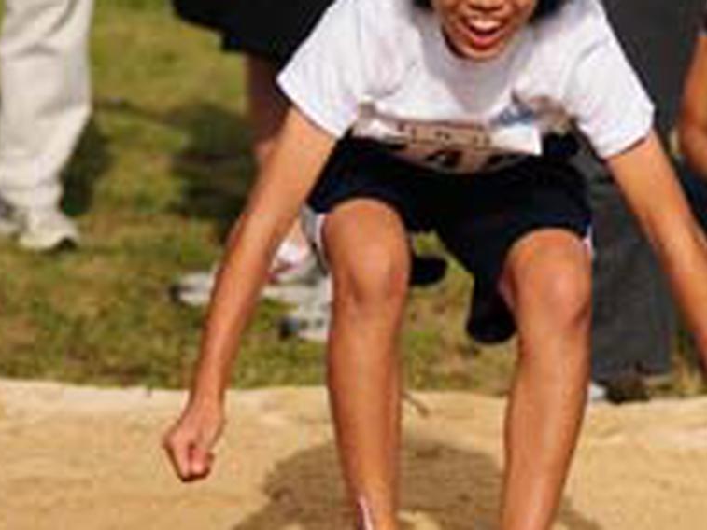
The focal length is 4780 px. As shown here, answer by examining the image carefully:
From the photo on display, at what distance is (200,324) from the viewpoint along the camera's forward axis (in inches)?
503

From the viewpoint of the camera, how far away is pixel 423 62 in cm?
803

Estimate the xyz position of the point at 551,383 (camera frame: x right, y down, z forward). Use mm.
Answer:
(336, 200, 8102)

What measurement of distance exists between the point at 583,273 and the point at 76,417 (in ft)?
9.76

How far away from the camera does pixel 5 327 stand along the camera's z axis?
41.6 ft

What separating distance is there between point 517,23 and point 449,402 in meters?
3.39

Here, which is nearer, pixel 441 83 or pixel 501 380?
pixel 441 83

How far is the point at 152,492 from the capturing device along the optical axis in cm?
985

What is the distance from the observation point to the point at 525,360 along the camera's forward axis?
26.7 ft

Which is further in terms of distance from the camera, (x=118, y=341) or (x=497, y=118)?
(x=118, y=341)

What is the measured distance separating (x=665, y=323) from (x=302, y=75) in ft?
12.1

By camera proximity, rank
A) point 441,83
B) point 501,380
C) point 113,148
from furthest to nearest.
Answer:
1. point 113,148
2. point 501,380
3. point 441,83

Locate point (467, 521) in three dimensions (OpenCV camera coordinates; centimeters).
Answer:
(23, 52, 960)

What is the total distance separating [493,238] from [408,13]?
577mm

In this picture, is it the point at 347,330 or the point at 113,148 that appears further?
the point at 113,148

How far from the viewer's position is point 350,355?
8.24m

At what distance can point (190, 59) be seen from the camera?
64.3ft

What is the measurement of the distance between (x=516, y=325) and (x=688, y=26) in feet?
8.66

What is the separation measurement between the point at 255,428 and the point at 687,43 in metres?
1.35

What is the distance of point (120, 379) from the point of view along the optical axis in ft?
39.3

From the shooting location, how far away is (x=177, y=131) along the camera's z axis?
1729 cm

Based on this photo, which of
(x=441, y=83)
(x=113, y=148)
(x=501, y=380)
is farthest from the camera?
(x=113, y=148)

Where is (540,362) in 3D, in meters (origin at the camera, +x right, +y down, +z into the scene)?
(0.32, 0.17, 8.11)
